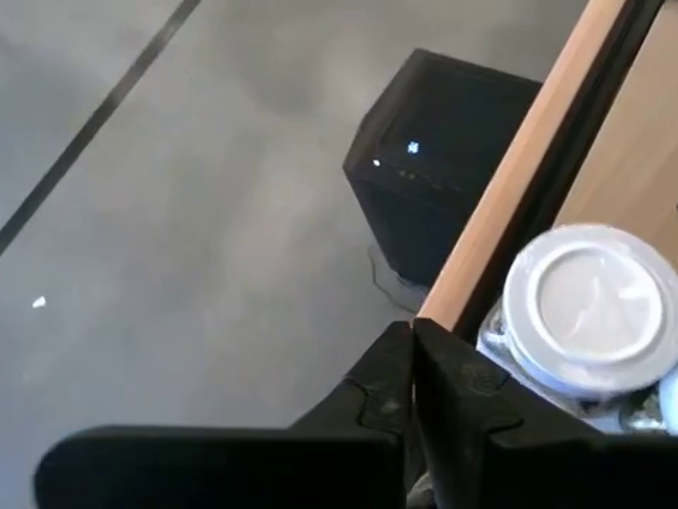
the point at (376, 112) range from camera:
698 millimetres.
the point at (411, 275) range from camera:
1036 millimetres.
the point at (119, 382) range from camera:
1209 millimetres.
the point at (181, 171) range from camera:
1412 millimetres.
